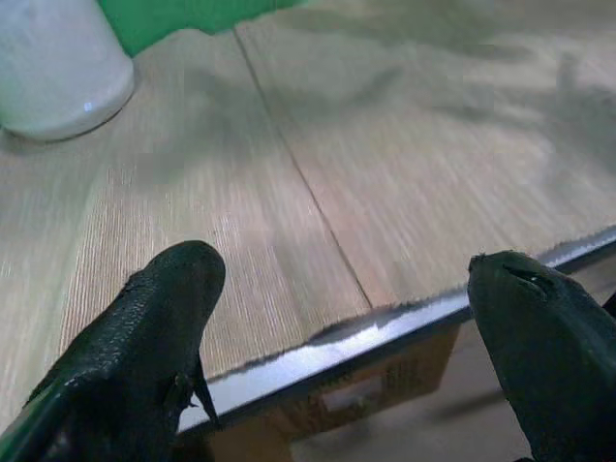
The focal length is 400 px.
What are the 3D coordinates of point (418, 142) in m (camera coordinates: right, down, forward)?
(0.069, -0.055, 0.246)

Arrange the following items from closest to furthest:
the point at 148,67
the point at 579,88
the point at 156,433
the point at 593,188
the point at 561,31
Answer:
1. the point at 156,433
2. the point at 593,188
3. the point at 579,88
4. the point at 561,31
5. the point at 148,67

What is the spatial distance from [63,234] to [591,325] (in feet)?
0.918

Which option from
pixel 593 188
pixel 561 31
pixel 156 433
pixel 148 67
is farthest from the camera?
pixel 148 67

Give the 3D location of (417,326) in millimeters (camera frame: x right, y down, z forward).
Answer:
(50, 43, 178)

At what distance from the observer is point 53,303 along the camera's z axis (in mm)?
221

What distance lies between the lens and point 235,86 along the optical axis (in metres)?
0.328

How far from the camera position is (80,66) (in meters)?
0.297

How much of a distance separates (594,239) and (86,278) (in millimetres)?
270

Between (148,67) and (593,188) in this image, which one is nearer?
(593,188)

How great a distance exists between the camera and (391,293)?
188 mm

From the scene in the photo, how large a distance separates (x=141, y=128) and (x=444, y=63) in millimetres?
240

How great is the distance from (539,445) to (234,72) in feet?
1.122

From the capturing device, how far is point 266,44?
365 millimetres

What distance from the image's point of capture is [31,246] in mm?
253

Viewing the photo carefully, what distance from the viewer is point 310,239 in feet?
0.706

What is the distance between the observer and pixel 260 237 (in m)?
0.222

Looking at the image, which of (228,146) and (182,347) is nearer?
(182,347)

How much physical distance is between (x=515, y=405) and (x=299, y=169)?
19.4 centimetres

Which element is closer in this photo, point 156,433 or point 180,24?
point 156,433

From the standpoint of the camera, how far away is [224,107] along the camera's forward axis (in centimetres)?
31.2

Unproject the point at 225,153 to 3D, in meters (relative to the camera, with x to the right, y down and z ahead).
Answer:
(-0.058, -0.054, 0.276)

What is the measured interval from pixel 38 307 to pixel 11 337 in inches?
0.74
